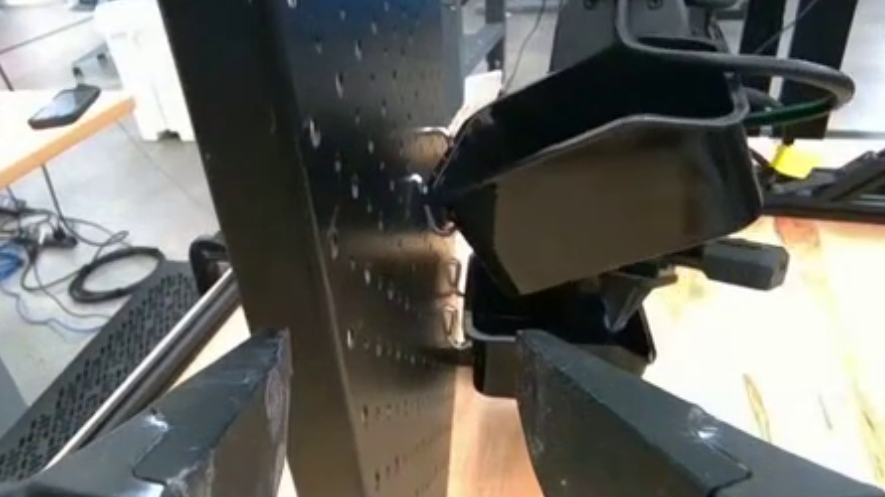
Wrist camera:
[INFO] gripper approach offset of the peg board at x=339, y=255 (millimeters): 44
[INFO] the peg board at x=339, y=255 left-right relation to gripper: left
